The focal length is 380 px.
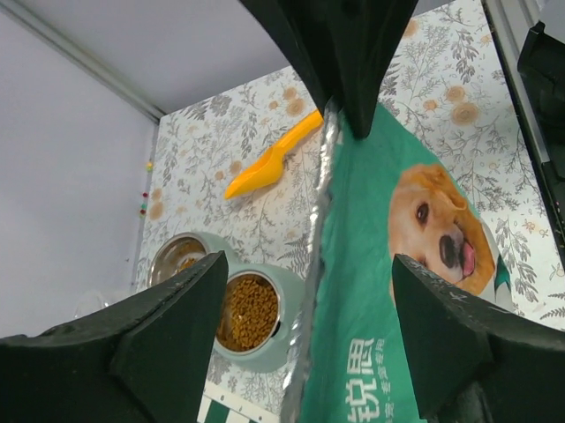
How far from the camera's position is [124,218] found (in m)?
0.81

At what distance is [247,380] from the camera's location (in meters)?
0.56

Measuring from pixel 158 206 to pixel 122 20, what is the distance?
35.5 centimetres

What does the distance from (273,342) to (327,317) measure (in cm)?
36.4

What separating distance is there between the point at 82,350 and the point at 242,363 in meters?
0.51

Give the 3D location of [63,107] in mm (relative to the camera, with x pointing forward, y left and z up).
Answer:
(745, 410, 195)

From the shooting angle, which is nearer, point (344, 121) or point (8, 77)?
point (344, 121)

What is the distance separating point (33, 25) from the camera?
71.1 cm

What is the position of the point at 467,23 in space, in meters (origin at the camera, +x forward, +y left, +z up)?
(0.594, -0.302, 0.307)

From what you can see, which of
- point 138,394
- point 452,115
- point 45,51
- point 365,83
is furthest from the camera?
point 45,51

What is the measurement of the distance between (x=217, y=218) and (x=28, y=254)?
11.82 inches

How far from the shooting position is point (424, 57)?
0.61 m

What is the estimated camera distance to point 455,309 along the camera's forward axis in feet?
0.29

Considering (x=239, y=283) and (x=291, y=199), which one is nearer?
(x=239, y=283)

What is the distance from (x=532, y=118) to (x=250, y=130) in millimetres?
484

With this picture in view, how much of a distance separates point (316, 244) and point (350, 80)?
0.239 feet

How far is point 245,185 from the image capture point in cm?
64.9

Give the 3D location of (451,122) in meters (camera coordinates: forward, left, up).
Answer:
(0.545, -0.251, 0.132)

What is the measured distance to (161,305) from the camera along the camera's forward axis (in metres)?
0.09

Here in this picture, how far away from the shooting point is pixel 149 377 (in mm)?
81

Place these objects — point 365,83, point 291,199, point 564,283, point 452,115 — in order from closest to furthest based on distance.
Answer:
point 365,83, point 564,283, point 452,115, point 291,199

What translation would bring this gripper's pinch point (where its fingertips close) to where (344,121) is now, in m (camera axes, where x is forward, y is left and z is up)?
(0.037, -0.021, 0.065)

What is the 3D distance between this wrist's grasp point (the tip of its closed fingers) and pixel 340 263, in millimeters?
29

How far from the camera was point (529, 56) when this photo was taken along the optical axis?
388mm

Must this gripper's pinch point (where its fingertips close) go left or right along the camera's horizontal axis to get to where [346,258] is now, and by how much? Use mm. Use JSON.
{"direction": "right", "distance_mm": 21}

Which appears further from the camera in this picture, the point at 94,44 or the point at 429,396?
the point at 94,44

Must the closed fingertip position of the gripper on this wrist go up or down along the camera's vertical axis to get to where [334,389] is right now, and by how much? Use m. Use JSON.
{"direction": "down", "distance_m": 0.067}
